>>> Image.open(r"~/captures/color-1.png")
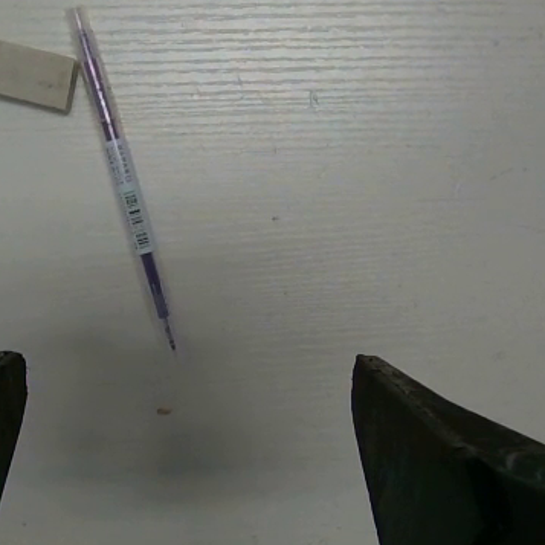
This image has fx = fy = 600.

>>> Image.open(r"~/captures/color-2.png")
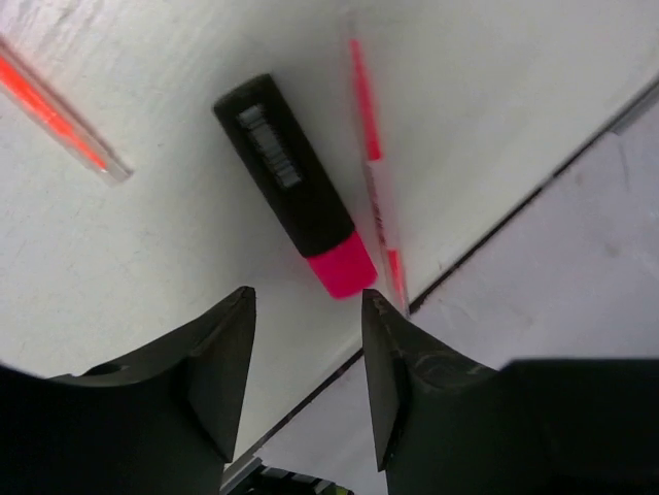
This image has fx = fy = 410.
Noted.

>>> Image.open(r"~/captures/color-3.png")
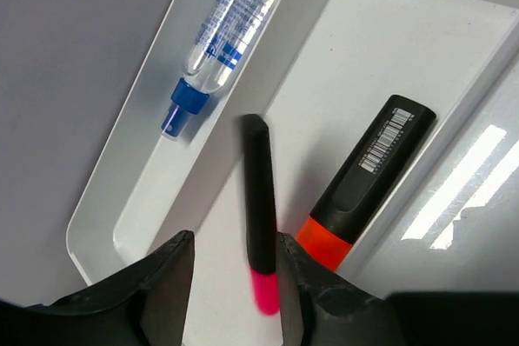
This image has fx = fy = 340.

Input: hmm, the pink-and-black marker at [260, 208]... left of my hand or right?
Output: right
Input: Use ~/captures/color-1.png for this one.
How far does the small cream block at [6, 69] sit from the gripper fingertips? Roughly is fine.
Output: 15 cm
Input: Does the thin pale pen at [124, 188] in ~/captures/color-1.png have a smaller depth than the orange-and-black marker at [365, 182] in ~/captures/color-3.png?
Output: no
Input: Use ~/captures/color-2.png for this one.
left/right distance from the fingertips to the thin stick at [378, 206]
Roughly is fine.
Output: 3 cm right
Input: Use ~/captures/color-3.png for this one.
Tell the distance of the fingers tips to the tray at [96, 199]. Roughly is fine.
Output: 16 cm
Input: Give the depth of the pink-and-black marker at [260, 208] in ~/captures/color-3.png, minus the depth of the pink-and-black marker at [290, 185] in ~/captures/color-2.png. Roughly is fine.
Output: -3 cm
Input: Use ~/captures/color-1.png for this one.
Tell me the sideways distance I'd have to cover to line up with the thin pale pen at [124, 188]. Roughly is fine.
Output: 3 cm left
